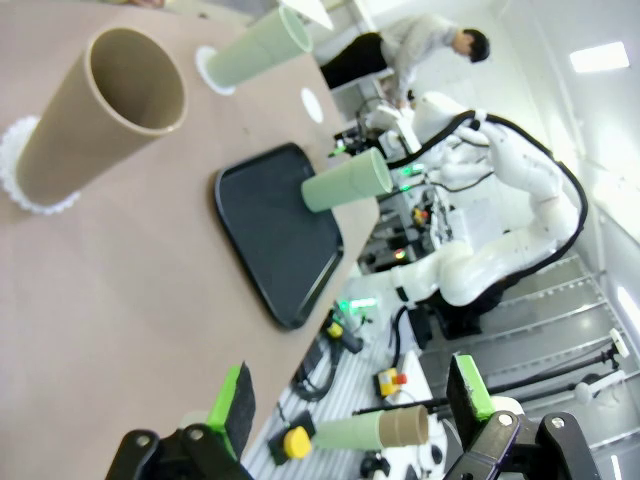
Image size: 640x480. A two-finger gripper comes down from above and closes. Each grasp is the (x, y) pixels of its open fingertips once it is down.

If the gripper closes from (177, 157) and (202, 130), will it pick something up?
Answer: No

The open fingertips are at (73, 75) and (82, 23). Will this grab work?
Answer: No

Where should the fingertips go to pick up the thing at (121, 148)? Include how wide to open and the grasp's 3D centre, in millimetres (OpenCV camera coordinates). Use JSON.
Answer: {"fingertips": [[53, 73], [143, 163]], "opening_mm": 90, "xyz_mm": [-140, -81, 193]}

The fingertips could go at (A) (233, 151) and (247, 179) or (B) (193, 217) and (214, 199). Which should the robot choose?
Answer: A

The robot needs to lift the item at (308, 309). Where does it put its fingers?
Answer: [[242, 290], [257, 267]]

